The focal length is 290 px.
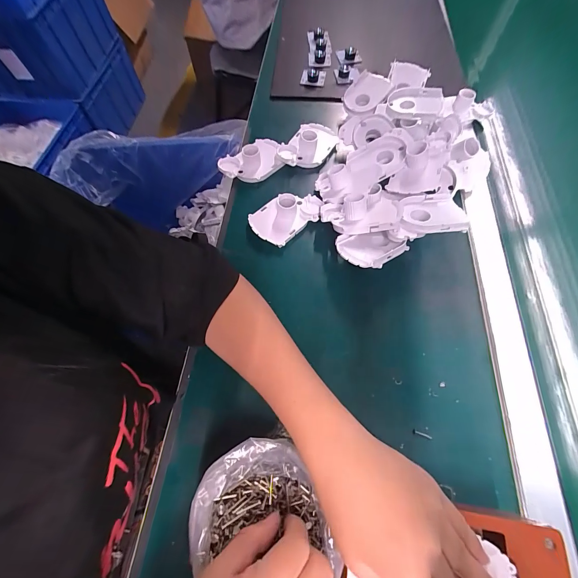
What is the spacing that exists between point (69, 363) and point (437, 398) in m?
0.339

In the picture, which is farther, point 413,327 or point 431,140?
point 431,140

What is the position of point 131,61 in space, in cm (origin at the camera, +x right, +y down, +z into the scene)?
(-74.1, -107.0, 136.7)

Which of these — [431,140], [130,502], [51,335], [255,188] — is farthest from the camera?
[255,188]

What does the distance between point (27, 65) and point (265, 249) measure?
1296mm

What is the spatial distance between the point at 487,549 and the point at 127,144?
2.899 ft

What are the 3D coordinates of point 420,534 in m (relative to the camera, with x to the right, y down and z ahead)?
(0.075, 0.140, 0.167)

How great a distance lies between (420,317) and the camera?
1.155 feet

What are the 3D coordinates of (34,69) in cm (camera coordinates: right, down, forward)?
(-90.2, -78.0, 103.0)

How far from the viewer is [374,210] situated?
0.373 metres

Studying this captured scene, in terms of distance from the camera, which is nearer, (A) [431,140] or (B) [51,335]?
(B) [51,335]

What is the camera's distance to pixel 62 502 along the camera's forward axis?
17.4cm

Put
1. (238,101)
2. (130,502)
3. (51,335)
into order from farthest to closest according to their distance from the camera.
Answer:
1. (238,101)
2. (130,502)
3. (51,335)

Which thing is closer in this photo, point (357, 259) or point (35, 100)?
point (357, 259)

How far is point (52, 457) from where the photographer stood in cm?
17.6

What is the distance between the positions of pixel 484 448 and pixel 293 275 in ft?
0.903

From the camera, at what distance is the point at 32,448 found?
17.1cm

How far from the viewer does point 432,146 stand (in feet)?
1.306

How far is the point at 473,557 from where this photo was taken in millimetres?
192

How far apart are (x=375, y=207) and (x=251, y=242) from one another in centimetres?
17.1

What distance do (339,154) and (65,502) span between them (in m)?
0.512

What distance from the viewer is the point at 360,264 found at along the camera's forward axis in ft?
1.104

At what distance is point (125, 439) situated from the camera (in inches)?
8.28
